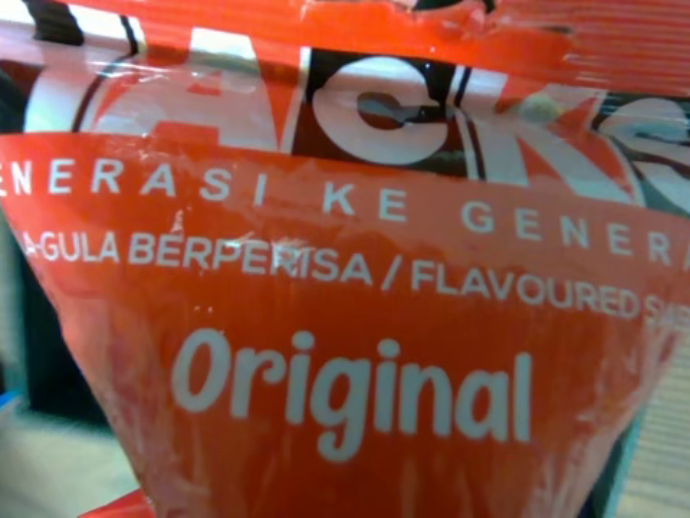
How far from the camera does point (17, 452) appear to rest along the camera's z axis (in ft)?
0.897

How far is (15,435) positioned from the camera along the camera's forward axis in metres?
0.270

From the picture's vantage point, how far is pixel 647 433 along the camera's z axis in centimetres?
20.4

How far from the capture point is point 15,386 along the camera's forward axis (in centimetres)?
26.1

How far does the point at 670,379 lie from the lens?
0.642 feet

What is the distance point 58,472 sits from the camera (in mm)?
272
